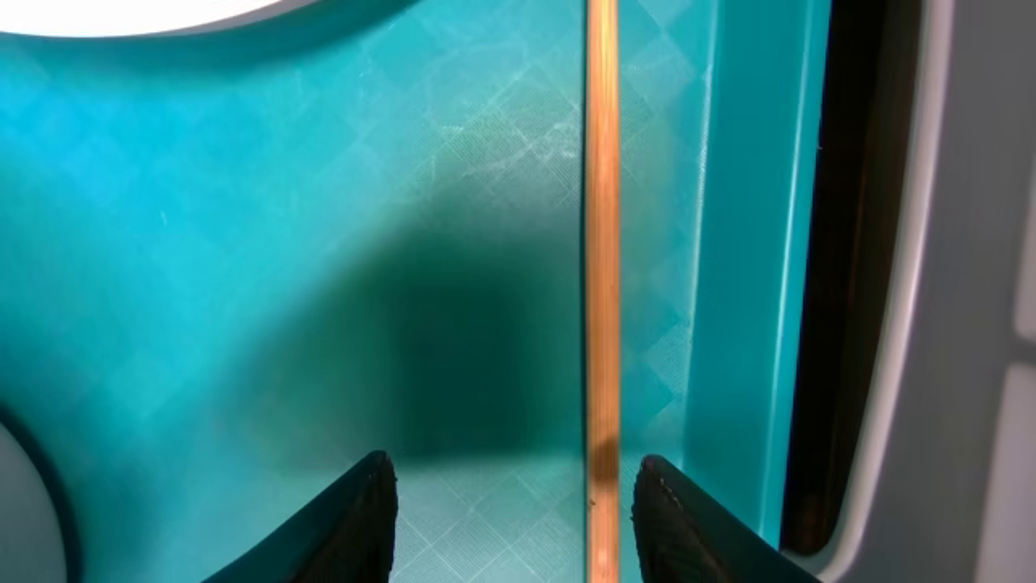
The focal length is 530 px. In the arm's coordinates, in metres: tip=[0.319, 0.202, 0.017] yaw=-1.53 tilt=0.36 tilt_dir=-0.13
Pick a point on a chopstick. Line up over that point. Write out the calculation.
Chopstick: at (602, 243)
Where the gripper would land: (506, 438)
Gap right in the picture ≈ 0.020 m
Gap up in the picture ≈ 0.043 m
Picture right, in the arm's axes = (cos(yaw), sin(yaw)) = (cos(-1.53), sin(-1.53)) = (0.041, -0.999)
Picture up, in the arm's axes = (-sin(yaw), cos(yaw)) = (0.999, 0.041)
Move = gap right × picture right + gap up × picture up = 0.020 × (0.041, -0.999) + 0.043 × (0.999, 0.041) = (0.044, -0.018) m
Target = tip + move = (0.319, 0.202) + (0.044, -0.018) = (0.363, 0.184) m
Distance to move = √(0.044² + (-0.018)²) = 0.048 m
Lined up before moving (within 0.02 m)? 0.048 ≥ 0.02, so no
